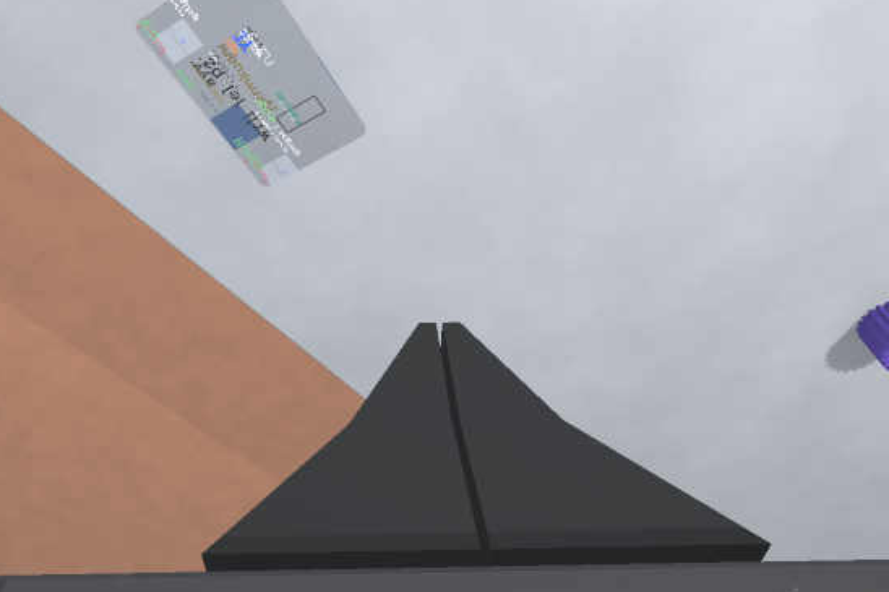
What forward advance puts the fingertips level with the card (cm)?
18.8 cm
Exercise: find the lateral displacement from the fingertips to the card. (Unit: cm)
Left: 5.6 cm
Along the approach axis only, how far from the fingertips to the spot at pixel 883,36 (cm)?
18.7 cm
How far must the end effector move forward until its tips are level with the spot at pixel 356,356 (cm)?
19.2 cm
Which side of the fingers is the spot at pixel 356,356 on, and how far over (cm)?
Left: 1.6 cm
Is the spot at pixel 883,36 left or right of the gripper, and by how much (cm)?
Right: 19.2 cm
